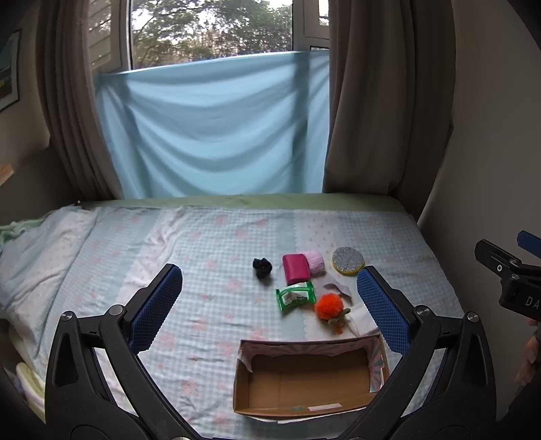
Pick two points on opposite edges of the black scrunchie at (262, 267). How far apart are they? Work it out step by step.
True size ≈ 6.4 cm
Edges: (262, 258), (262, 279)
Apparent size = 279 - 258 = 21 px
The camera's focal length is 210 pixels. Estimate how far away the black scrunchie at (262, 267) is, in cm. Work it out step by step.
Distance from the camera = focal length × true size / apparent size = 210 × 6.4 / 21 = 64.0 cm
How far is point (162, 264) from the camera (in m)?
0.637
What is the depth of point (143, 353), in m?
0.388
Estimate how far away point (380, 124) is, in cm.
71.1
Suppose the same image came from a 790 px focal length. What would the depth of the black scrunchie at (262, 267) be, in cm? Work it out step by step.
Distance from the camera = focal length × true size / apparent size = 790 × 6.4 / 21 = 240.8 cm
